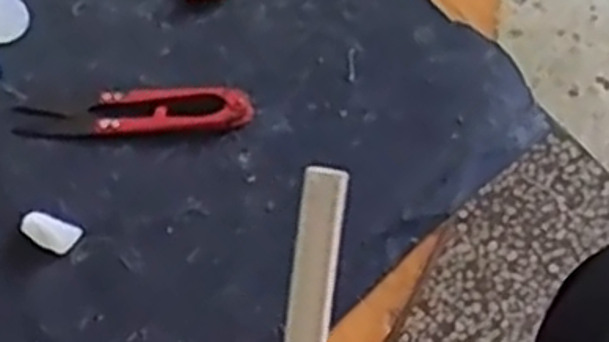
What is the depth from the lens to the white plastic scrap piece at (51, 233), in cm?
41.4
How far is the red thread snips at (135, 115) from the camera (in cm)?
44.0
